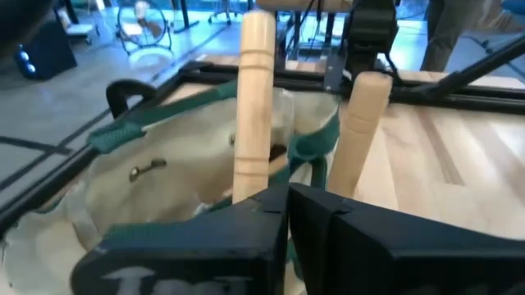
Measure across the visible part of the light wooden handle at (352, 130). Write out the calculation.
Physical size ≈ 1.8 cm
Edge pixels: (339, 126), (372, 138)
Apparent size = √((372 - 339)² + (138 - 126)²) = 35 px
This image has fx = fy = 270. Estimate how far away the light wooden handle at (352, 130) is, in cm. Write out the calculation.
Distance from the camera = focal length × physical size / apparent size = 270 × 1.8 / 35 = 13.9 cm
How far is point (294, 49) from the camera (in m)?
2.604
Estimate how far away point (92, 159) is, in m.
0.369
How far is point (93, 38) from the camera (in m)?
3.672
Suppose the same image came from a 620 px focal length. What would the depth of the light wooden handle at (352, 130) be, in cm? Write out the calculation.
Distance from the camera = focal length × physical size / apparent size = 620 × 1.8 / 35 = 31.9 cm
